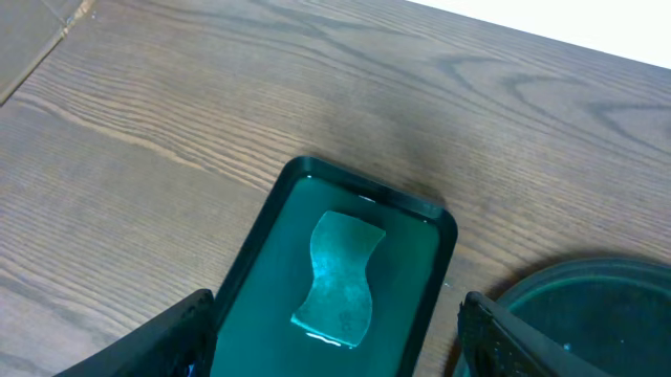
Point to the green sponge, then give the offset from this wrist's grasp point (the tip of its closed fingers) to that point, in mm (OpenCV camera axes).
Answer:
(341, 273), offset (4, 47, 231)

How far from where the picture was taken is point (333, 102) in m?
0.43

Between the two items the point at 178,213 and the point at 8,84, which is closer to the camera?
the point at 178,213

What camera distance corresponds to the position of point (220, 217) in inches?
14.97

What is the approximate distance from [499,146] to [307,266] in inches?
10.55

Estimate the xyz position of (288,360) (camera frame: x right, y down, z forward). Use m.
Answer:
(-0.047, 0.164, 0.324)

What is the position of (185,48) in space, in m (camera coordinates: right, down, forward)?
(-0.214, -0.196, 0.472)

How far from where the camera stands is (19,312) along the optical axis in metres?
0.34

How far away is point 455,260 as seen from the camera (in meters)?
0.36

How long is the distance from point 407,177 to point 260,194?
0.558 ft

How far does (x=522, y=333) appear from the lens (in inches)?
2.68

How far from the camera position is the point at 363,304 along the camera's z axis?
0.32 m

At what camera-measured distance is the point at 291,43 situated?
0.47 meters

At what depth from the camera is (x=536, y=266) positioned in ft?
1.17

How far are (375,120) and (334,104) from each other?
5.7 cm

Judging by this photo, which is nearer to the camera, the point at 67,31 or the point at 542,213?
the point at 542,213

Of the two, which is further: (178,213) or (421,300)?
(178,213)

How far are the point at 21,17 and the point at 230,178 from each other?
13.93 inches
